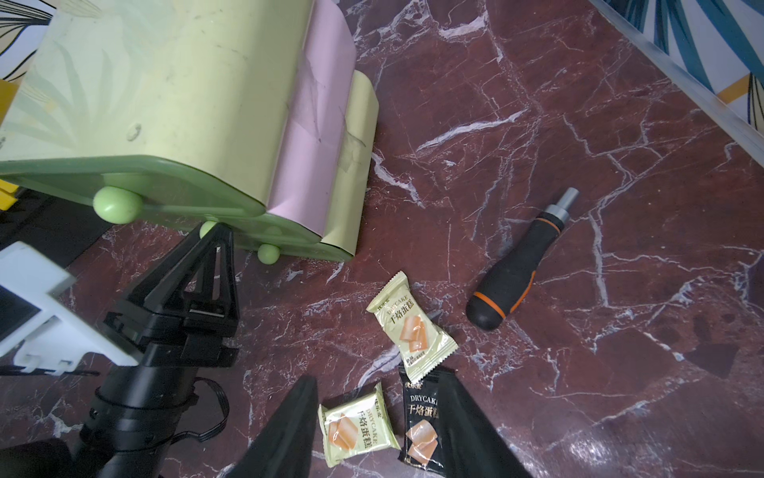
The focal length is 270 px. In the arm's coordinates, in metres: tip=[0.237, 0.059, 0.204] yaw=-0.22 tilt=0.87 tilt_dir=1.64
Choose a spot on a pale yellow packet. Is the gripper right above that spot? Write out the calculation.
Pale yellow packet: at (425, 344)
Going straight down, the gripper lands at: (436, 360)
Offset right in the image ~ -0.009 m
Offset up in the image ~ 0.013 m
Image right, in the arm's axes = (cos(yaw), sin(yaw)) = (cos(-0.22), sin(-0.22)) = (0.976, -0.218)
Image up, in the arm's axes = (-sin(yaw), cos(yaw)) = (0.218, 0.976)
Move = offset right * image right + offset up * image up = -0.009 * (0.976, -0.218) + 0.013 * (0.218, 0.976) = (-0.006, 0.015) m
New position = tip + move = (0.237, 0.059) + (-0.006, 0.015) = (0.231, 0.074) m
Length of the move = sqrt((-0.006)**2 + 0.015**2) = 0.016 m
Lined up (within 0.02 m)? 0.016 < 0.02, so yes
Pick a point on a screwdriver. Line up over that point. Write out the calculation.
Screwdriver: at (499, 294)
Going straight down, the gripper lands at: (436, 360)
Offset right in the image ~ 0.061 m
Offset up in the image ~ 0.052 m
Image right, in the arm's axes = (cos(yaw), sin(yaw)) = (cos(-0.22), sin(-0.22)) = (0.976, -0.218)
Image up, in the arm's axes = (-sin(yaw), cos(yaw)) = (0.218, 0.976)
Move = offset right * image right + offset up * image up = 0.061 * (0.976, -0.218) + 0.052 * (0.218, 0.976) = (0.071, 0.037) m
New position = tip + move = (0.237, 0.059) + (0.071, 0.037) = (0.308, 0.096) m
Length of the move = sqrt(0.071**2 + 0.037**2) = 0.080 m
Already lined up (within 0.02 m)? 0.080 >= 0.02, so no
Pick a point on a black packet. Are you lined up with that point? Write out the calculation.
Black packet: at (420, 394)
Going straight down, the gripper lands at: (436, 360)
Offset right in the image ~ -0.017 m
Offset up in the image ~ -0.027 m
Image right, in the arm's axes = (cos(yaw), sin(yaw)) = (cos(-0.22), sin(-0.22)) = (0.976, -0.218)
Image up, in the arm's axes = (-sin(yaw), cos(yaw)) = (0.218, 0.976)
Move = offset right * image right + offset up * image up = -0.017 * (0.976, -0.218) + (-0.027) * (0.218, 0.976) = (-0.022, -0.023) m
New position = tip + move = (0.237, 0.059) + (-0.022, -0.023) = (0.215, 0.036) m
Length of the move = sqrt((-0.022)**2 + (-0.023)**2) = 0.032 m
Lined up (within 0.02 m)? 0.032 >= 0.02, so no
